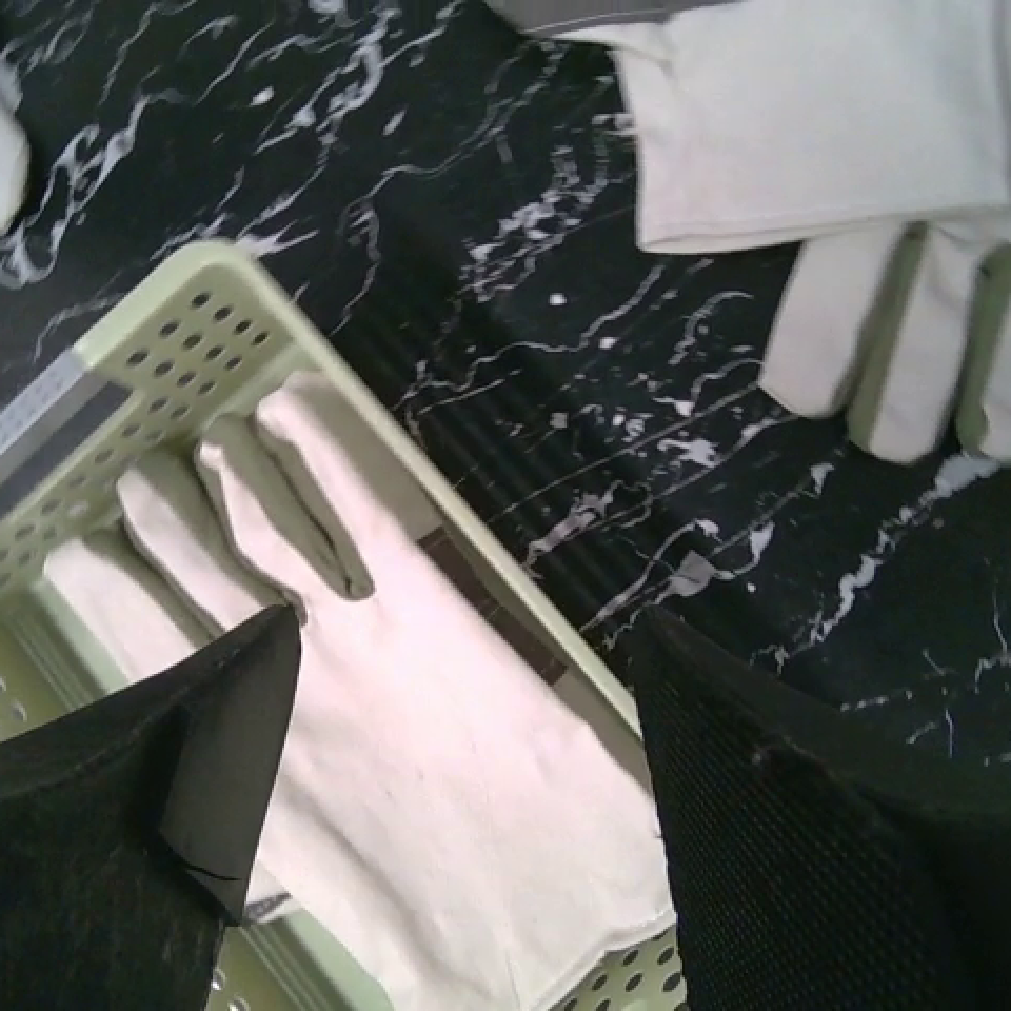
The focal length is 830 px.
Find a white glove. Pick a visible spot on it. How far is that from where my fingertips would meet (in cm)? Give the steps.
Where the fingertips would meet: at (465, 623), depth ≈ 14.9 cm
White glove: at (788, 116), depth ≈ 30.5 cm
Ahead = object depth - fingertip depth = 30.5 - 14.9 = 15.6 cm
Right of the fingertips ≈ 11.8 cm
Down from the fingertips ≈ -16.8 cm
Distance = √(ahead² + right² + down²) = √(15.6² + 11.8² + (-16.8)²) = 25.8 cm
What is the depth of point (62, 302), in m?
0.361
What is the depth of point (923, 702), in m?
0.311
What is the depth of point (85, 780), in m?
0.071
